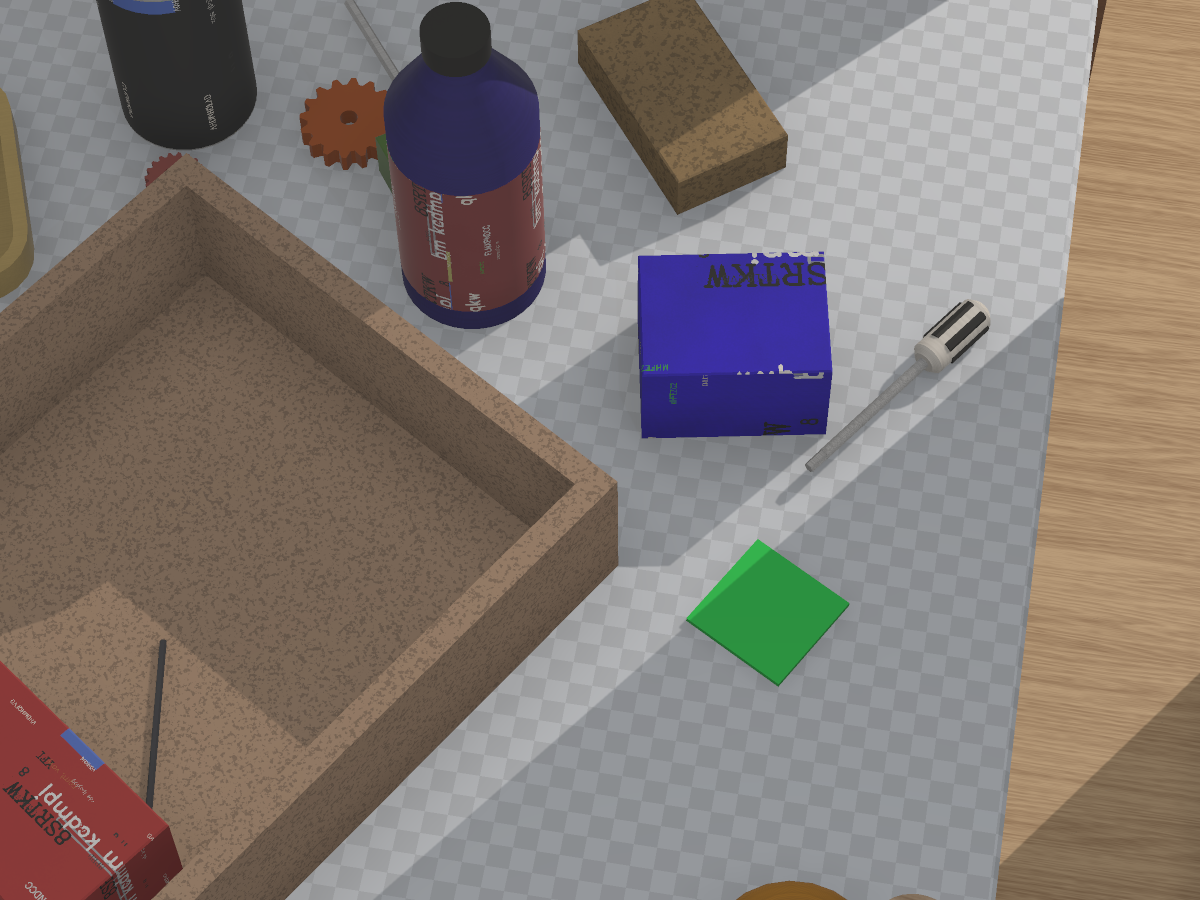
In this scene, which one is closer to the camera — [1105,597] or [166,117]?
[166,117]

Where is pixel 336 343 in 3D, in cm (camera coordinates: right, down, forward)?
(-11.9, -4.8, 137.1)

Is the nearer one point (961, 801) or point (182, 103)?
point (961, 801)

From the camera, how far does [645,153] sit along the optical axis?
1.453 m

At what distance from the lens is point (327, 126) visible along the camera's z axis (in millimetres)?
1464

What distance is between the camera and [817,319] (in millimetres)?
1352

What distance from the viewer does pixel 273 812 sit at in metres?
1.212

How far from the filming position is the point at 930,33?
4.927 ft

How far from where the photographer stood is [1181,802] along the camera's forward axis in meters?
2.187

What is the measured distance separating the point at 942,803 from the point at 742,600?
0.417 feet

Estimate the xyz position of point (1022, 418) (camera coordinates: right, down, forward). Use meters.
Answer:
(0.193, -0.014, 1.389)

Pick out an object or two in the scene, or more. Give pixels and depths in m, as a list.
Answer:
- bottle (466,174): 1.310 m

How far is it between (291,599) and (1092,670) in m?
1.033

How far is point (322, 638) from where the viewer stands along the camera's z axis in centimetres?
133.2

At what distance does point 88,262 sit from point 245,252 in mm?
72

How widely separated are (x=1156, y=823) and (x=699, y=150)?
3.020 ft

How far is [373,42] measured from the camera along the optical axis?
1.496m
